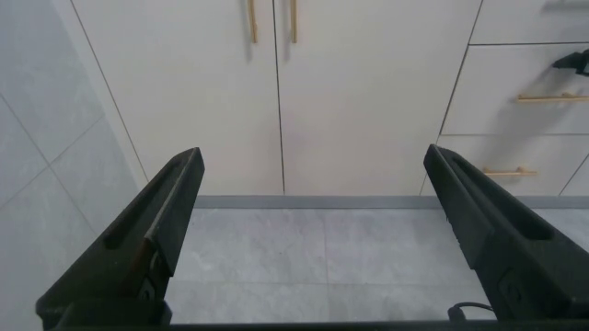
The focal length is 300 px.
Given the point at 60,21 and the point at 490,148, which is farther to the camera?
the point at 490,148

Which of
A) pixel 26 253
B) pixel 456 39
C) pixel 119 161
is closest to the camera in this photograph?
pixel 26 253

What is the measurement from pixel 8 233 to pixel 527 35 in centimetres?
108.3

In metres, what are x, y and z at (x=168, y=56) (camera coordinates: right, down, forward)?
(-0.284, -0.257, 0.674)

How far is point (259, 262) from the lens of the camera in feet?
2.977

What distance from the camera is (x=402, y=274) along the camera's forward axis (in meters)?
0.871

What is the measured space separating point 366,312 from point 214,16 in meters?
0.804

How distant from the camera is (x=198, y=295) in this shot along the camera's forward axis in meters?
0.830

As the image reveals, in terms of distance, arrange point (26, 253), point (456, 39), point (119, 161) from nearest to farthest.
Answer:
point (26, 253) → point (456, 39) → point (119, 161)

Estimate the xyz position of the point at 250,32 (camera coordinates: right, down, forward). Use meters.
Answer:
(-0.093, -0.295, 0.642)

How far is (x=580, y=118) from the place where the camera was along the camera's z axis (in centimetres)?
78.9

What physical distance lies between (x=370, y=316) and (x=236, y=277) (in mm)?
387

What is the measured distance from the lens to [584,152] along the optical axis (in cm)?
86.3

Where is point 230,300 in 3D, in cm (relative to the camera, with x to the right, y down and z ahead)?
(-17.5, 35.9, 82.2)

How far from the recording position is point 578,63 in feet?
2.182

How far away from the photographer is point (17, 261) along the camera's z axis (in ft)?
1.698

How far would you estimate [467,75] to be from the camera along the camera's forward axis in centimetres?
70.2

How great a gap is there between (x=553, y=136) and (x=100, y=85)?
1.196 meters

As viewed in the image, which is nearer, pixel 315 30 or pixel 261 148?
pixel 315 30

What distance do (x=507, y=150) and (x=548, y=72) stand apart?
0.750ft

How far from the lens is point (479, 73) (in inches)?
27.49

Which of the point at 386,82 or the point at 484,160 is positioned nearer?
the point at 386,82

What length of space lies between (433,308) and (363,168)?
1.384 feet
